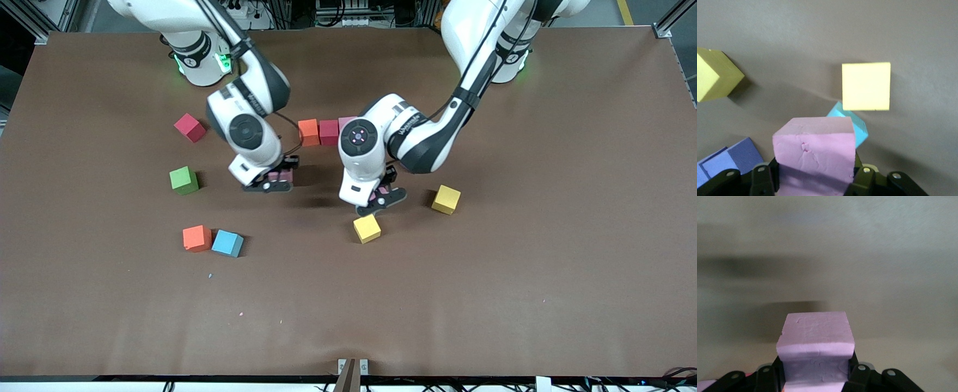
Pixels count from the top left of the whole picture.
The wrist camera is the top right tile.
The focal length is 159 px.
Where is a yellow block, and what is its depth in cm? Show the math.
Pixel: (866, 86)
Endpoints: (842, 86), (890, 86)
Apparent size = 890 - 842 = 48 px
Real size ≈ 6.0 cm
Depth = focal length · real size / apparent size = 159 · 6.0 / 48 = 19.9 cm
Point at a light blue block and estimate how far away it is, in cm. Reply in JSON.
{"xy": [858, 126], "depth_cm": 22.3}
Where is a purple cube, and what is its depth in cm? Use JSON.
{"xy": [729, 161], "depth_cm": 25.8}
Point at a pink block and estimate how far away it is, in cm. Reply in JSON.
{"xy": [813, 151], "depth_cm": 11.3}
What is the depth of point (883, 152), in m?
0.280
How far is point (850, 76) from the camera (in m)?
0.203
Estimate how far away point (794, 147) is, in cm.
11.4
